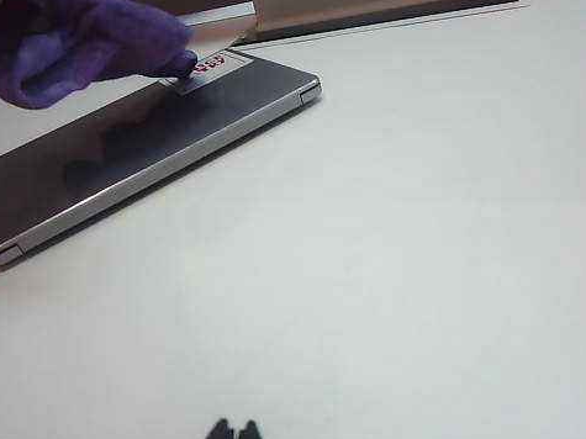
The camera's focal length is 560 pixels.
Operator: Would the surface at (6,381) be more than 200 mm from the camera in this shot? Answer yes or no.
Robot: Yes.
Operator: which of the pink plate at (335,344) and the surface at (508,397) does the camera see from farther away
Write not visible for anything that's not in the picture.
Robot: not visible
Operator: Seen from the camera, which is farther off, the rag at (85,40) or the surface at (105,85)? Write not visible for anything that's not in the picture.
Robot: surface at (105,85)
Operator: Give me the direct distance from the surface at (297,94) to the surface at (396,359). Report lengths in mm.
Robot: 319
